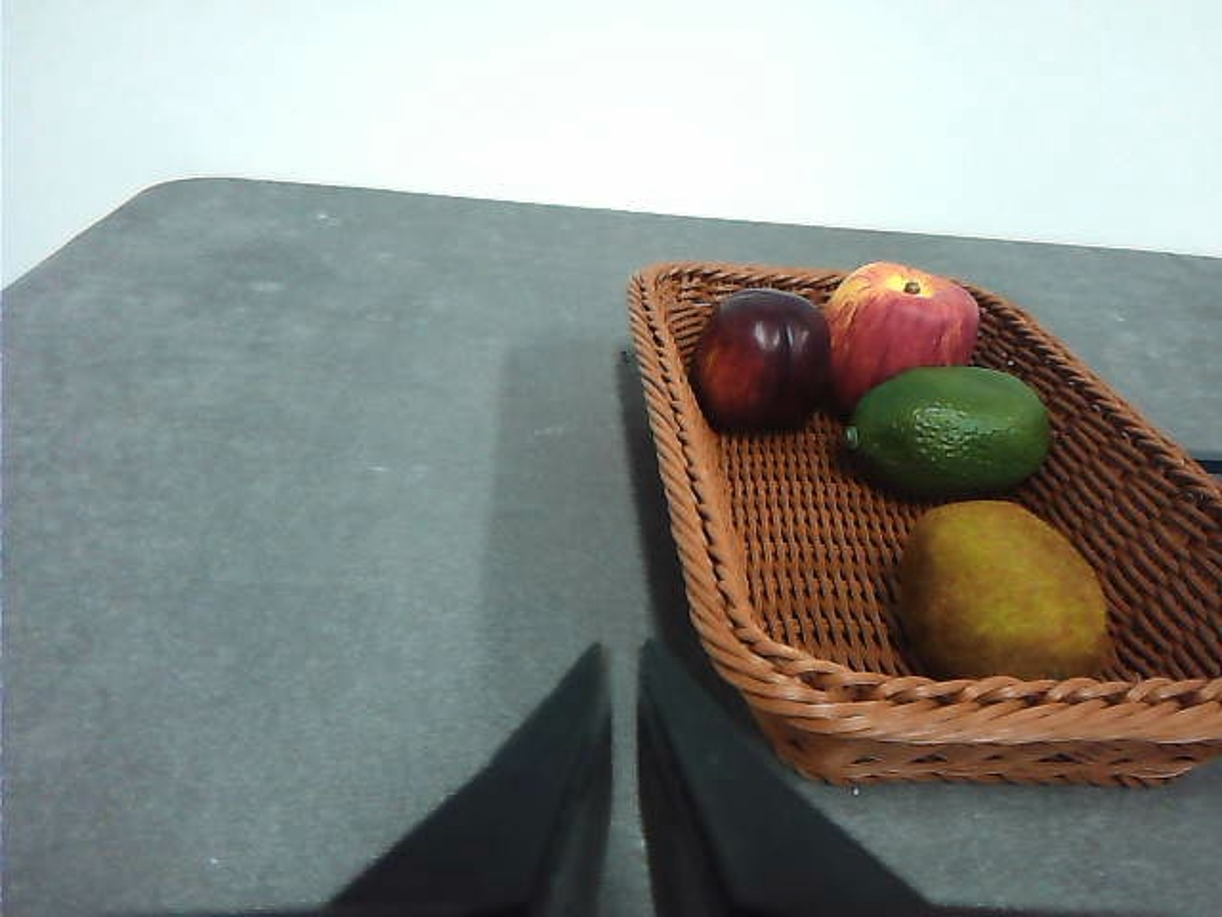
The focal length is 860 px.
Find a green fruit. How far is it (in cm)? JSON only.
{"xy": [940, 430], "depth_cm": 33.9}
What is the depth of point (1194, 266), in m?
0.742
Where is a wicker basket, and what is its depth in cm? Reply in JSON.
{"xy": [787, 543], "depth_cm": 33.3}
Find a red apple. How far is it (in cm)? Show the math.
Position in the image: (898, 316)
Edges: (833, 347), (969, 292)
Apparent size = sqrt((969 - 833)**2 + (347 - 292)**2) = 147 px
True size ~ 6.5 cm
Depth = focal length * true size / apparent size = 860 * 6.5 / 147 = 38.0 cm
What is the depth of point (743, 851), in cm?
7.3
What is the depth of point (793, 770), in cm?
25.3
